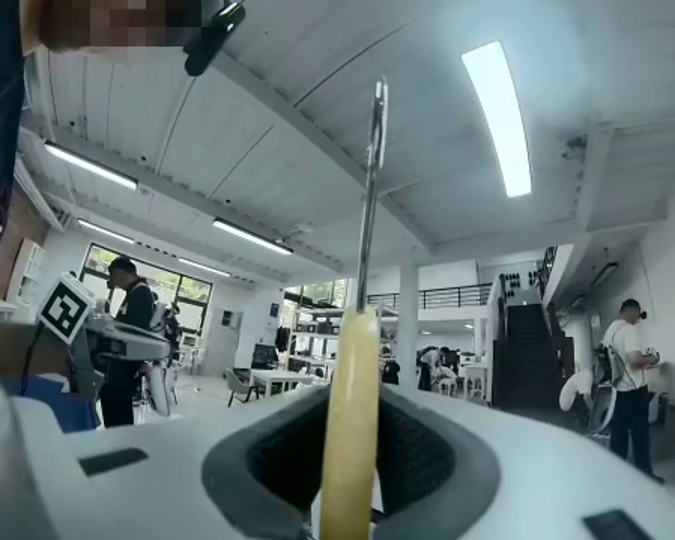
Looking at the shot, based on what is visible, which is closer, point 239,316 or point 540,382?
point 540,382

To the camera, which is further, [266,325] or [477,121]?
[266,325]

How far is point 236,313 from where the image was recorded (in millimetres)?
5919

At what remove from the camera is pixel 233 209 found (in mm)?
3021

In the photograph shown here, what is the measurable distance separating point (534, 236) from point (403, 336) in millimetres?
2209

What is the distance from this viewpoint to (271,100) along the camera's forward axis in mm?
1338

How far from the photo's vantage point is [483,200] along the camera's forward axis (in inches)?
82.66

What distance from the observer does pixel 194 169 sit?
2.237 m

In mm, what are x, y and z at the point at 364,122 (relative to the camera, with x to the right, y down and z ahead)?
(190, -1122, 1549)

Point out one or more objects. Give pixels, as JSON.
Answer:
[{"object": "hanger", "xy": [349, 421]}]

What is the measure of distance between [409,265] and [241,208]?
2577mm

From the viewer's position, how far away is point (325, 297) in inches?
234.95

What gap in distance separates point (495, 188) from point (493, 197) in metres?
0.146

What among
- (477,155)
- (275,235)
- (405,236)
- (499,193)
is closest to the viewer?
(477,155)

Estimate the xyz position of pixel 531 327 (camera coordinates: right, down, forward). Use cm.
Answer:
(510.1, 150.8, 470.3)

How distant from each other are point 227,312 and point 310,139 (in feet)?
17.792

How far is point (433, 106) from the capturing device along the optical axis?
1298 mm

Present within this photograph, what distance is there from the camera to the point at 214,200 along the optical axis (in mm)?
2819
